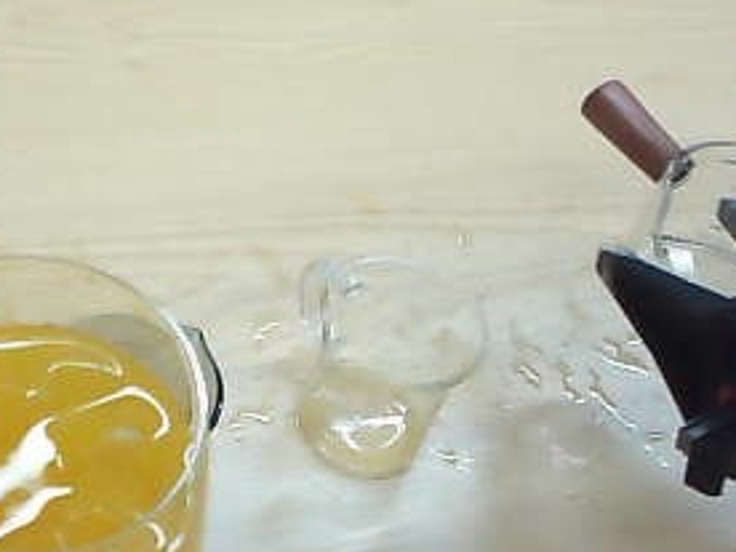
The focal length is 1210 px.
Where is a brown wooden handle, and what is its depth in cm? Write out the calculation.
Pixel: (612, 105)
Endpoints: (594, 91), (668, 165)
Apparent size = √((668 − 594)² + (165 − 91)²) = 105 px
True size ≈ 3.8 cm
Depth = focal length × true size / apparent size = 1210 × 3.8 / 105 = 43.8 cm
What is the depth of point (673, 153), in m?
0.438
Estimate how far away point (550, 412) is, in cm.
48.0
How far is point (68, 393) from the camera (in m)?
0.244
